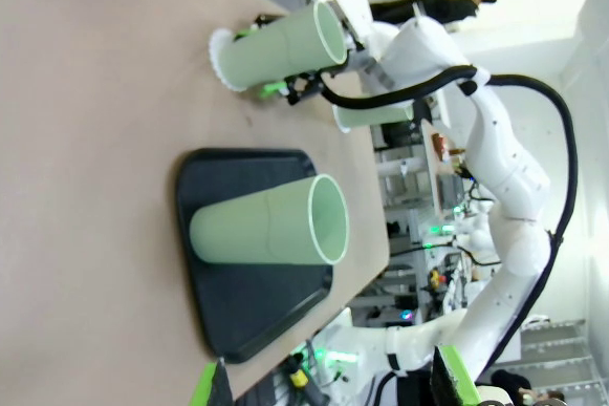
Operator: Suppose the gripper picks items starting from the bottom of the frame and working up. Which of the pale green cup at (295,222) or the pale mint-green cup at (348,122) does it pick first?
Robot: the pale green cup
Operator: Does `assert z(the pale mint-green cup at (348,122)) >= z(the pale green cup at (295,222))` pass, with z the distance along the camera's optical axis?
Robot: yes
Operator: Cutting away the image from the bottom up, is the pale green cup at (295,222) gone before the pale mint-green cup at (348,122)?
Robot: yes
